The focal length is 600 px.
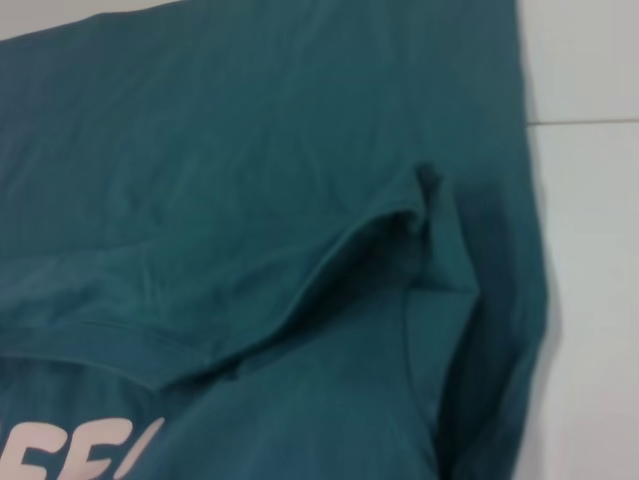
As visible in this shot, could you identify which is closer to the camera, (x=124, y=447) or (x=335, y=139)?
(x=124, y=447)

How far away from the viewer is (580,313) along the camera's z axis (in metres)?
0.274

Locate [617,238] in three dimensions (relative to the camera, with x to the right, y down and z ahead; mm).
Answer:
(138, -2, 289)

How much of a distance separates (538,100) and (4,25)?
0.540m

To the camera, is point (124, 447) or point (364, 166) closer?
point (124, 447)

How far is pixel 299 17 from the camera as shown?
1.546 feet

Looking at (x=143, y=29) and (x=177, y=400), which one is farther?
(x=143, y=29)

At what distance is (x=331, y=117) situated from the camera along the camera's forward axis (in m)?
0.397

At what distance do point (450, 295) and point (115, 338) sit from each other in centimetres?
18.7

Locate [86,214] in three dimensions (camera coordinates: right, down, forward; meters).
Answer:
(-0.161, -0.019, 0.410)

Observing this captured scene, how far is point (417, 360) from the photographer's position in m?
0.267

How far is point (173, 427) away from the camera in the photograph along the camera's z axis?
29.2cm

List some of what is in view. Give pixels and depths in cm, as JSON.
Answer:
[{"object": "shirt", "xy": [251, 179], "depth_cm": 38.5}]

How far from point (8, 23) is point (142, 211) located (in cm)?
36.2

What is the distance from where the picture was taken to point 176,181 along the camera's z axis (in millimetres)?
405

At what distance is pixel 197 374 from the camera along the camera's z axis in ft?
1.016

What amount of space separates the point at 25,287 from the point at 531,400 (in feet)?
1.006

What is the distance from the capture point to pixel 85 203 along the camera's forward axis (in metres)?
0.418
